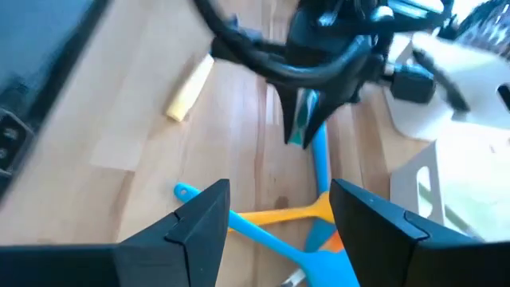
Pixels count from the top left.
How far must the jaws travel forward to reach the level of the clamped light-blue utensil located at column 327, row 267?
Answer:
roughly 8.7 cm
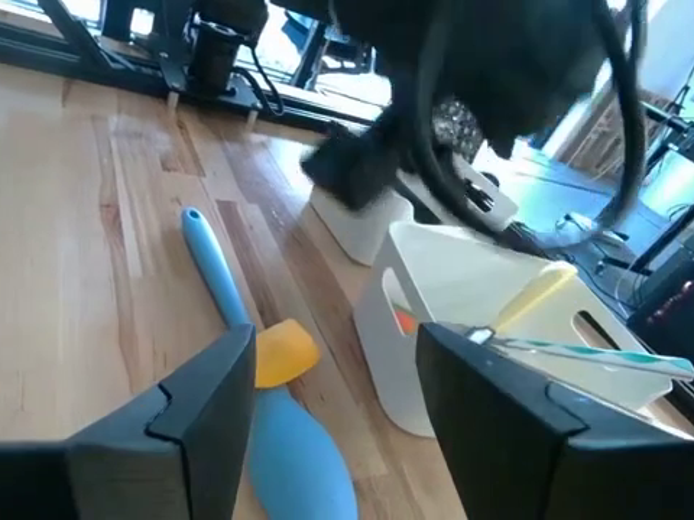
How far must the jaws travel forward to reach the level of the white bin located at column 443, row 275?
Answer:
roughly 26.5 cm
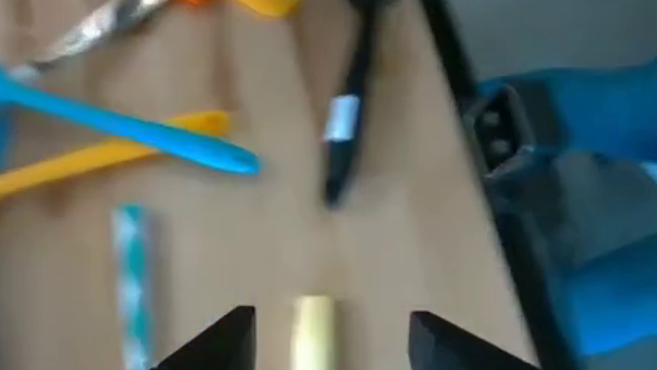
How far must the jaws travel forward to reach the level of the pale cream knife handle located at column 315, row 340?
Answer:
roughly 13.0 cm
